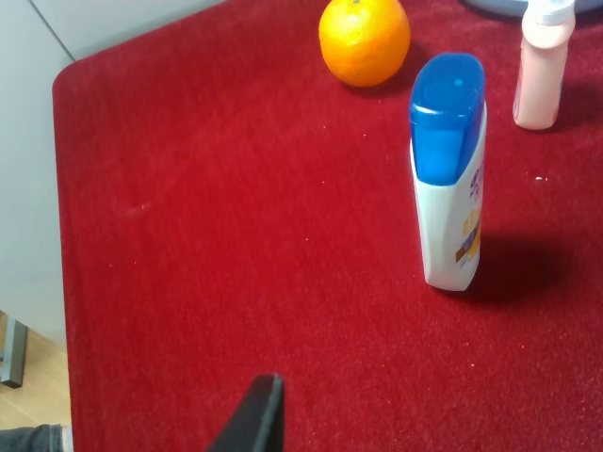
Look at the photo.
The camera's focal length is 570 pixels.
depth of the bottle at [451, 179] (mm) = 270
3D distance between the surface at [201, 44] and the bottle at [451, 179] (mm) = 362
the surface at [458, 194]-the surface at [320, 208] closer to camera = surface at [458, 194]
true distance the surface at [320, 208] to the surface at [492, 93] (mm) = 160
